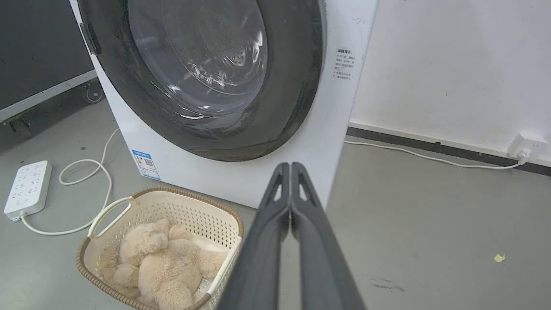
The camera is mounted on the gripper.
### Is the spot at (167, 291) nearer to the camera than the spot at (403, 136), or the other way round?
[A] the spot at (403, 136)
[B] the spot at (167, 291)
[B]

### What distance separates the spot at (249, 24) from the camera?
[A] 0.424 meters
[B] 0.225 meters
[A]

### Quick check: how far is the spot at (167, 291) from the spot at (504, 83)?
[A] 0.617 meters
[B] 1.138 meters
[B]

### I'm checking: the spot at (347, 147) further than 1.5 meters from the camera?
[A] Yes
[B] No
[B]

